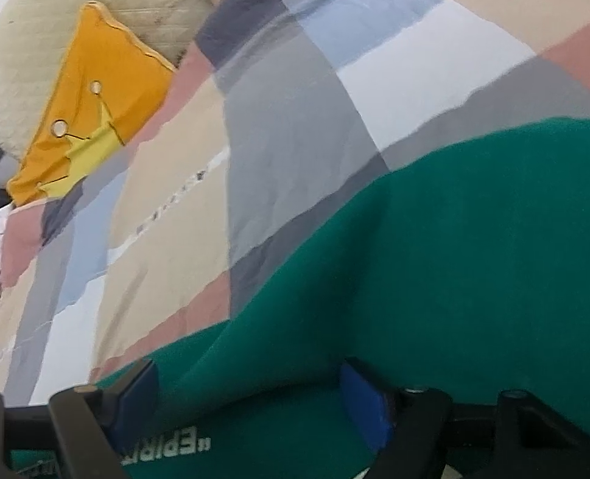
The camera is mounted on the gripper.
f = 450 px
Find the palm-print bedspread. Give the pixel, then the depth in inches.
Not in view
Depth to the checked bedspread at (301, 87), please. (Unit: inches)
Roughly 20.2 inches
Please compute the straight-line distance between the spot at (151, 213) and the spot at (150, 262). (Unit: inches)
Roughly 4.4 inches
